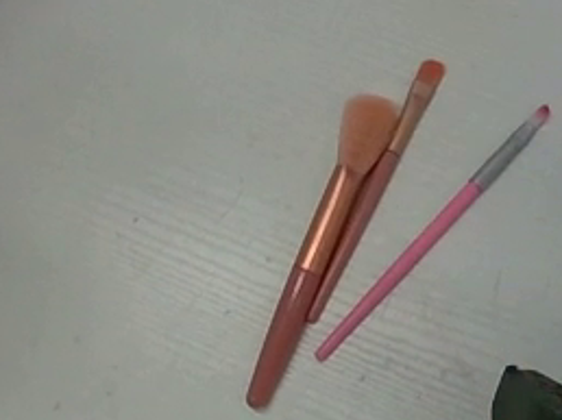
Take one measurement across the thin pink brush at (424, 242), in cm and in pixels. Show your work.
Real span ≈ 11.8 cm
Opposite edges: (317, 358), (548, 109)
Span in pixels = √((548 - 317)² + (358 - 109)²) = 340 px
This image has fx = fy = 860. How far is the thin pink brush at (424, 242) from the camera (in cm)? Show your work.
Distance = focal length × real span / span in pixels = 860 × 11.8 / 340 = 29.8 cm
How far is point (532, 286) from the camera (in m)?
0.285
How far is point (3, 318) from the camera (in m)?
0.325
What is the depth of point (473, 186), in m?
0.295
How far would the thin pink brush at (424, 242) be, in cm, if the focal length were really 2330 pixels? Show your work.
Distance = focal length × real span / span in pixels = 2330 × 11.8 / 340 = 80.9 cm
